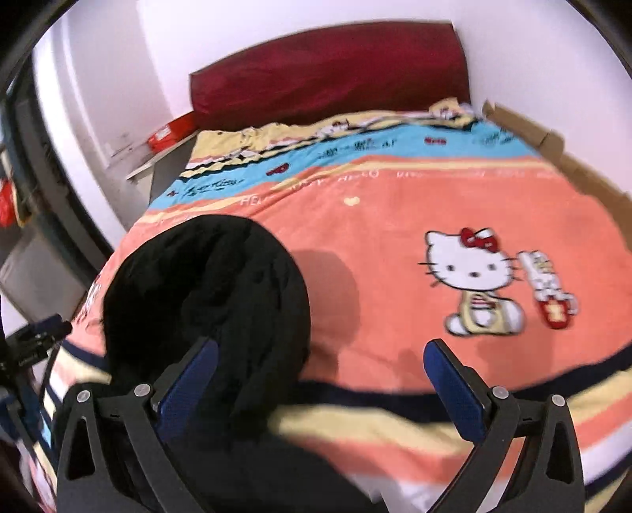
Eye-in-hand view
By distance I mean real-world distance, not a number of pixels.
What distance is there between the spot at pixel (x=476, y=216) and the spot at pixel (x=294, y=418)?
about 17.6 inches
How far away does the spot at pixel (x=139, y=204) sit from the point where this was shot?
about 41.1 inches
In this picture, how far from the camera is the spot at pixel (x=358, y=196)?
about 19.6 inches
